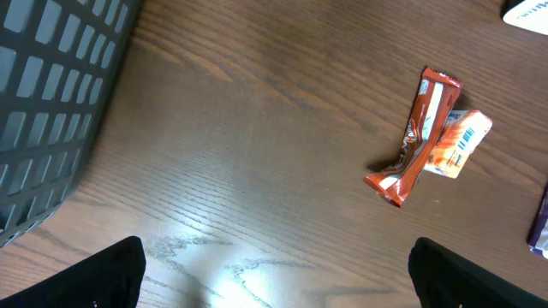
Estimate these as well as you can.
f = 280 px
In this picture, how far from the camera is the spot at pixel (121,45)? roughly 11.3 in
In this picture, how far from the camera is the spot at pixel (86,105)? roughly 10.0 in
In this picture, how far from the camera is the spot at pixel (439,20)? roughly 13.2 in
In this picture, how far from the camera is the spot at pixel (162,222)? roughly 13.0 in
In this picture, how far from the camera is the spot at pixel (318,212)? roughly 13.6 in
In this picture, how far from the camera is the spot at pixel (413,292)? roughly 14.3 in
